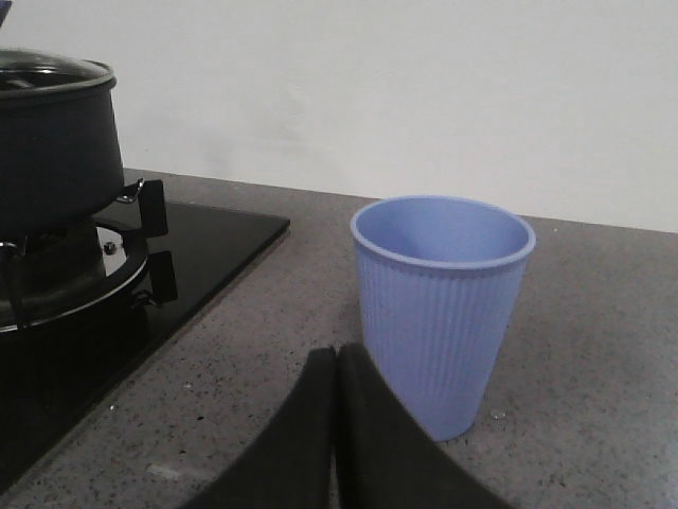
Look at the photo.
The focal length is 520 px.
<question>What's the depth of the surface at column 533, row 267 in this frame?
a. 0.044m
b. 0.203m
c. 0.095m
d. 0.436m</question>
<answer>d. 0.436m</answer>
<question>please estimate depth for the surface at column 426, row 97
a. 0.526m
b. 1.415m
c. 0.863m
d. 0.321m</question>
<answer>a. 0.526m</answer>
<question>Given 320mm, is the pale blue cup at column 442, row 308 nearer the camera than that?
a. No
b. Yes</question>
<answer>b. Yes</answer>
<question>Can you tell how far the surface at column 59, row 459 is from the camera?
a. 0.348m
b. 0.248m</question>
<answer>b. 0.248m</answer>
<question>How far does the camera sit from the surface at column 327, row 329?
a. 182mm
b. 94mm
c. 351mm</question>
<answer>c. 351mm</answer>
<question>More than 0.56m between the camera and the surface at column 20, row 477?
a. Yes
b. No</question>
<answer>b. No</answer>
